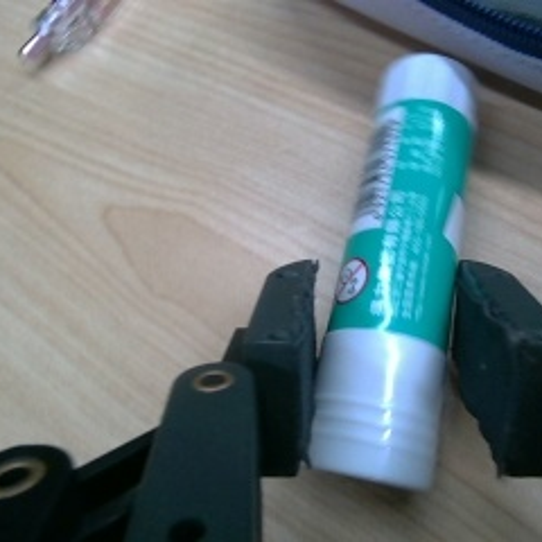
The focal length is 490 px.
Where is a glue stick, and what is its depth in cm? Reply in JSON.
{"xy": [378, 391], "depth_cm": 9.3}
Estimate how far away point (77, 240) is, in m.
0.14
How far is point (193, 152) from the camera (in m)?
0.15
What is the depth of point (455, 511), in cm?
10.0
